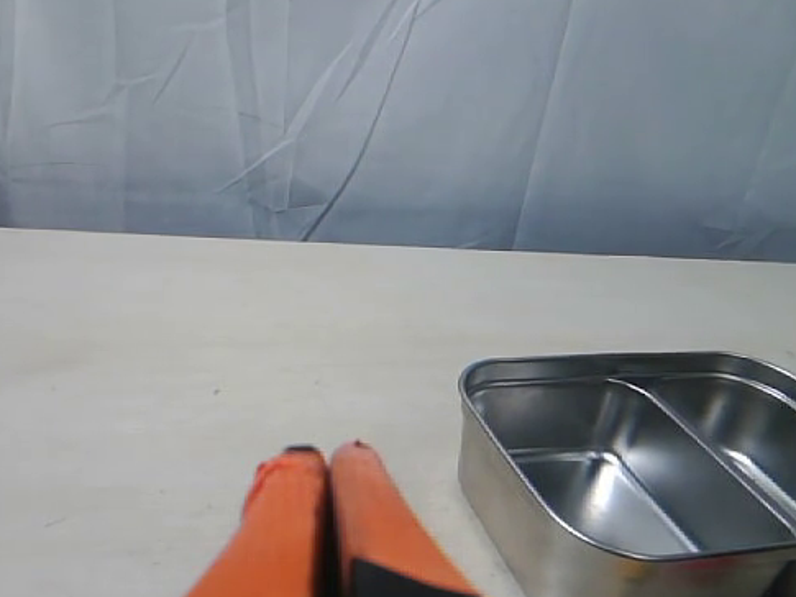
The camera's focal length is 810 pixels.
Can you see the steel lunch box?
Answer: yep
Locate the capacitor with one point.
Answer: no capacitor in this image
